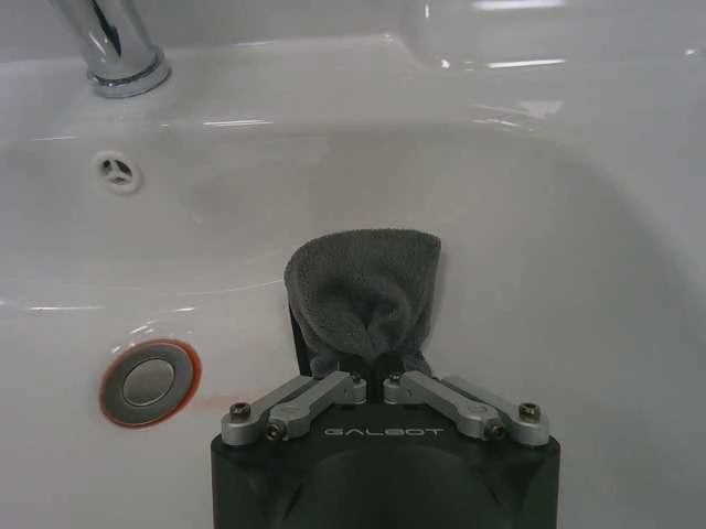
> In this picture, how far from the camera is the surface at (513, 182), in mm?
~206 mm.
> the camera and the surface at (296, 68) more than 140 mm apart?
Yes.
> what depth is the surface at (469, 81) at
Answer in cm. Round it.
~24 cm.
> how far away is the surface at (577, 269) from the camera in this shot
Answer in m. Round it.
~0.18 m.
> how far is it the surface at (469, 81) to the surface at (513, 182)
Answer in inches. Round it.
~3 in.
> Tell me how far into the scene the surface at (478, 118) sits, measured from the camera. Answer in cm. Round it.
~23 cm.
